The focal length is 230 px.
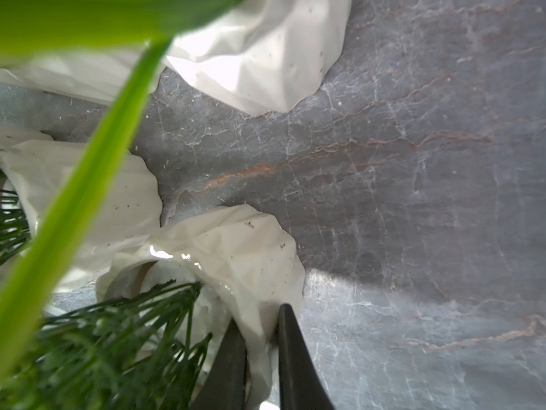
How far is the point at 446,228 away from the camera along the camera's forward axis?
0.426 ft

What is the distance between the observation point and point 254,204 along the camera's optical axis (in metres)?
0.16

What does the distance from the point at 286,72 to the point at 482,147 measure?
0.343 ft

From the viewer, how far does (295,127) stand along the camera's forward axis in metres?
0.14

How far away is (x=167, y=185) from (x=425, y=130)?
17.1 cm

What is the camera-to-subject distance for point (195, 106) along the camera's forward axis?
6.23 inches

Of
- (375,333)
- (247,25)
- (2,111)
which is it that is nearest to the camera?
(247,25)

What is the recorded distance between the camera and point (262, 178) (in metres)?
0.15

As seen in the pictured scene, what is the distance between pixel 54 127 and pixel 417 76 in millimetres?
289

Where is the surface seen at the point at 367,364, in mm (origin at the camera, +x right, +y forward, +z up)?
(59, 153, -94)

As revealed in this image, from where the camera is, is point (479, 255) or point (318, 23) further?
point (479, 255)

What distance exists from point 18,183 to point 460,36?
226 millimetres

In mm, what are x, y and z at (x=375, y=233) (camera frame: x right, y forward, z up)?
(59, 140, -15)

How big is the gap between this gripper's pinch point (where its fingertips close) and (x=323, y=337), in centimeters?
8.1

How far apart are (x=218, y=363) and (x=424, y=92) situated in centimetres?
14.7

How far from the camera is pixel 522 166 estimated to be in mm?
118

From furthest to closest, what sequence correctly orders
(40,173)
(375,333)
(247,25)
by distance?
(375,333) > (40,173) > (247,25)

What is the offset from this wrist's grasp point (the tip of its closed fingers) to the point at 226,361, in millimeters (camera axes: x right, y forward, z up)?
(-9, -25, 3)

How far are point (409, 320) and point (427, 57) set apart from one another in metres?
0.14

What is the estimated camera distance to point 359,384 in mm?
156

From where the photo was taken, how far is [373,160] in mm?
134

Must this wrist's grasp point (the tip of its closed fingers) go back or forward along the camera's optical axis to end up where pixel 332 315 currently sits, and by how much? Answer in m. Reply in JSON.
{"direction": "forward", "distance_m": 0.058}

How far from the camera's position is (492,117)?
11.7 centimetres

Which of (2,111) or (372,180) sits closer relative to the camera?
(372,180)

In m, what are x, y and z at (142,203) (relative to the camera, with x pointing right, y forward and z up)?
(-0.096, 0.161, 0.001)

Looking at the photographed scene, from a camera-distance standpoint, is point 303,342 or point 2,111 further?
point 2,111

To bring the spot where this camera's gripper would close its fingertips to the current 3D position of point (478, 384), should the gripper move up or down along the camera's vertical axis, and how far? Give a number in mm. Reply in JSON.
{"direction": "down", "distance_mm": 44}
